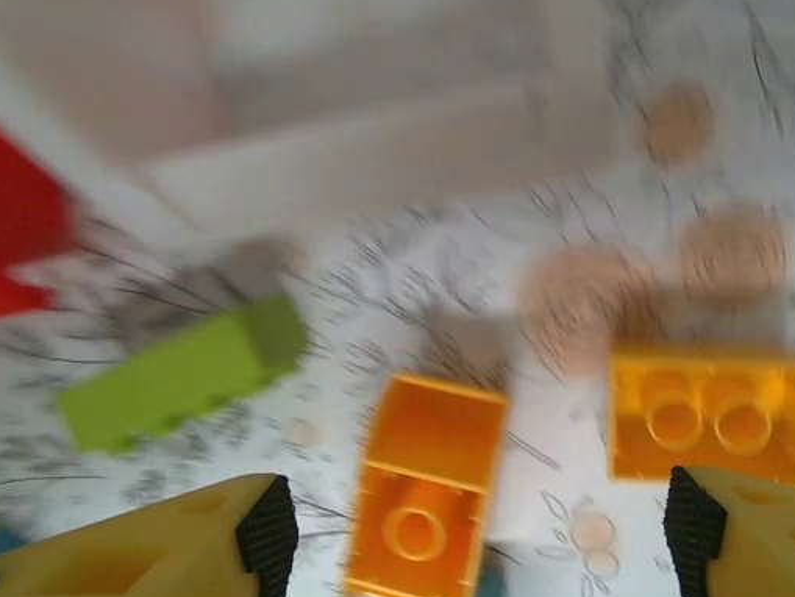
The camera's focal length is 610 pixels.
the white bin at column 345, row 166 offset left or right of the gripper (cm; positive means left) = +3
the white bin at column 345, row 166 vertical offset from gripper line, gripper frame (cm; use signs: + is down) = -3
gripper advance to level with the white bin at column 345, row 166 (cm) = 7
